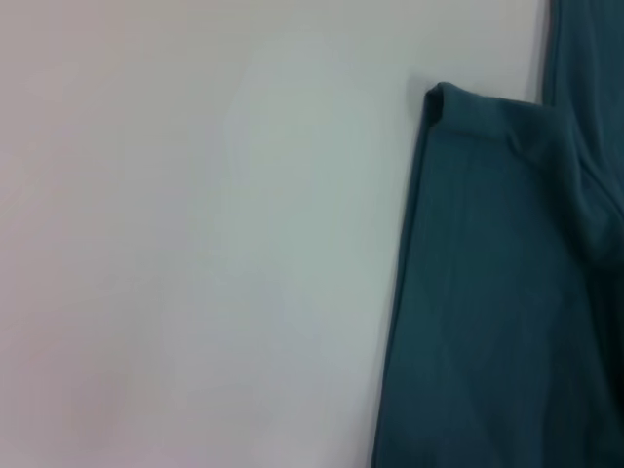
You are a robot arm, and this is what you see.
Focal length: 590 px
Prompt: Pick the nearer of point (36,116) and point (393,48).
Response: point (36,116)

Prompt: What's the z-distance of point (518,185) from the camera?
Response: 10 inches

Prompt: Are the camera and point (559,423) separated by more than 6 inches?
Response: yes

Prompt: What is the depth value of point (76,288)?
Response: 7 inches

Prompt: What distance separates point (277,273) from the camera?
Response: 8 inches

